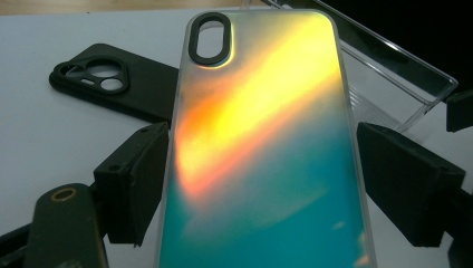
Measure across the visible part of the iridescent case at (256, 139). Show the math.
Actual span: about 6.1 cm
Endpoints: (171, 139), (353, 139)
Span in pixels = 353 - 171 = 182 px
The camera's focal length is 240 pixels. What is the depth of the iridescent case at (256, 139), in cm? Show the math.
Distance = focal length * actual span / span in pixels = 240 * 6.1 / 182 = 8.0 cm
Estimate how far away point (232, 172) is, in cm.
7.7
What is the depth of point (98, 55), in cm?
23.3
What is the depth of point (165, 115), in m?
0.20
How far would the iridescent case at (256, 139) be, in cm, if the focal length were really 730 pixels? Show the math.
Distance = focal length * actual span / span in pixels = 730 * 6.1 / 182 = 24.5 cm
